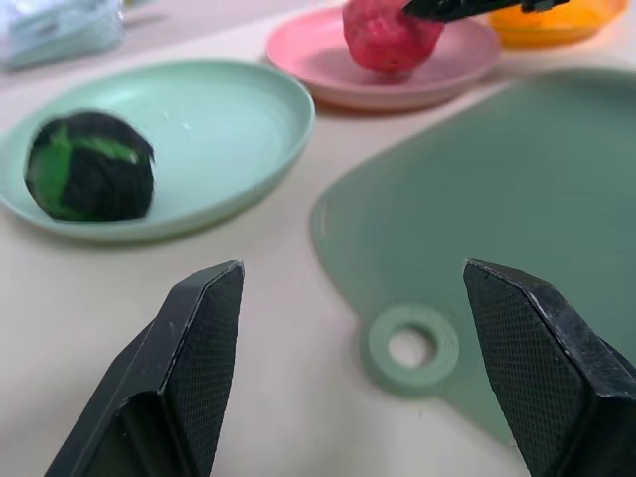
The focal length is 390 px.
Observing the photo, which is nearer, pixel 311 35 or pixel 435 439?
pixel 435 439

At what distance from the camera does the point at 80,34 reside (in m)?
0.414

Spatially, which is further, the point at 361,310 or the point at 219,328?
the point at 361,310

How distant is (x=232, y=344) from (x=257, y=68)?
259 millimetres

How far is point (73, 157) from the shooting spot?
0.183 meters

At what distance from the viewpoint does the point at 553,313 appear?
0.070 metres

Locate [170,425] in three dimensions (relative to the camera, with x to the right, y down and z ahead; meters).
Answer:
(-0.023, 0.029, 0.061)

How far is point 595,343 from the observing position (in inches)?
2.51

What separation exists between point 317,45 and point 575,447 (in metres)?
0.378

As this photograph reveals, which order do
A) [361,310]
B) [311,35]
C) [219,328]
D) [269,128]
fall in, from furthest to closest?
[311,35] > [269,128] > [361,310] > [219,328]

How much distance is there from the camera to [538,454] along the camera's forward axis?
0.230 ft

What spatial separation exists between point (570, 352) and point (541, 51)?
0.381 metres

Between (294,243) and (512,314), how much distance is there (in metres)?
0.133

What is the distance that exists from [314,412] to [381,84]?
0.843 ft

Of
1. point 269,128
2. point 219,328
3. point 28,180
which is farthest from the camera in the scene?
point 269,128

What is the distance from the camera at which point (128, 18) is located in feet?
1.629

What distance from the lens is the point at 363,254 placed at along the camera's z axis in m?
0.191

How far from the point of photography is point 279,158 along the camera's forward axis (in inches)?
9.63

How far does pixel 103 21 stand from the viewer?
16.98 inches

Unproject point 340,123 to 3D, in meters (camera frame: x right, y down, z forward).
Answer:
(0.016, -0.083, 0.281)

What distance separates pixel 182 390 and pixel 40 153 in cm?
18.0

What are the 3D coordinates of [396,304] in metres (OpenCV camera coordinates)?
(0.033, 0.028, 0.168)

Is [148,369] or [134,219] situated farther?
[134,219]
